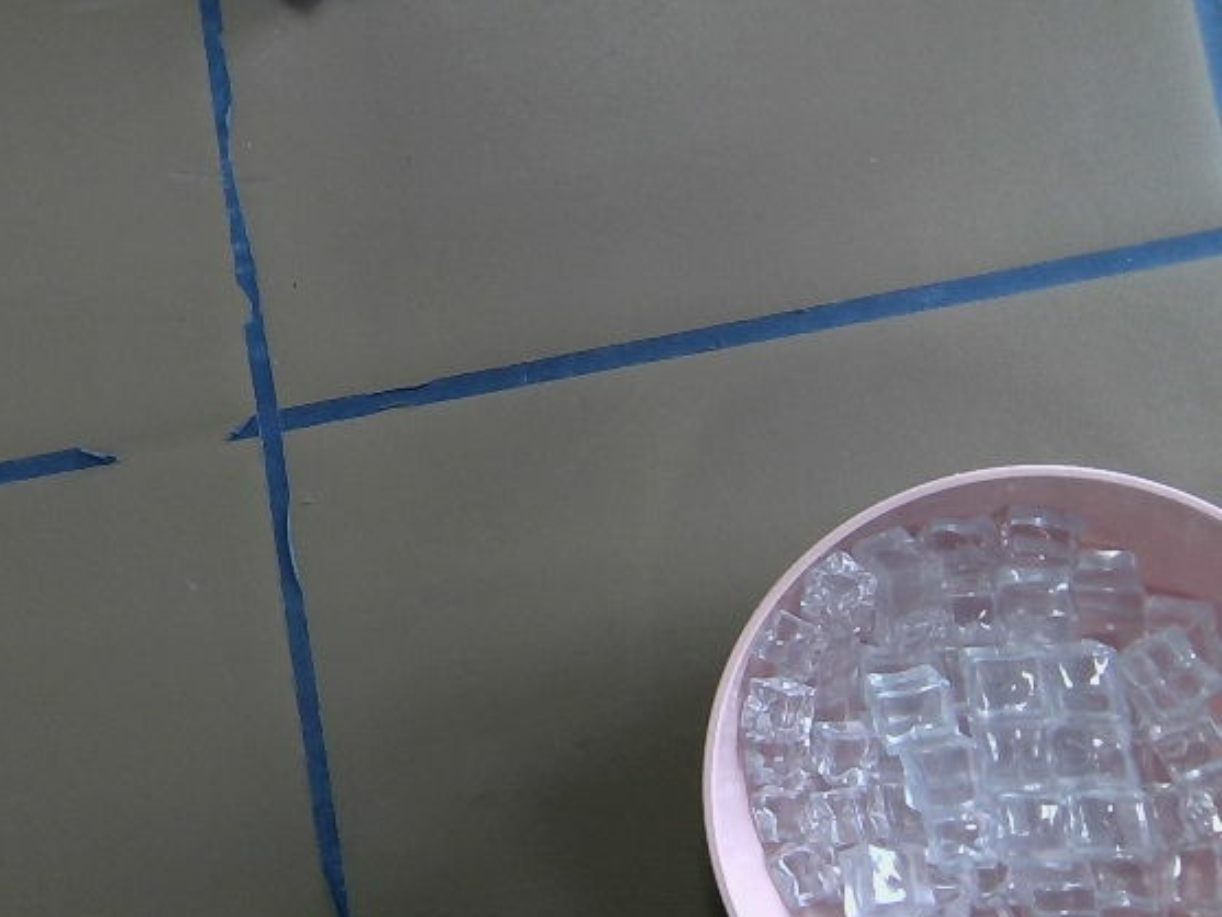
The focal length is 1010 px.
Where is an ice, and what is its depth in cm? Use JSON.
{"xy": [806, 874], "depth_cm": 35.5}
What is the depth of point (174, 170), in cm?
45.9
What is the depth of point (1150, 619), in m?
0.34
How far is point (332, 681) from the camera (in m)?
0.44
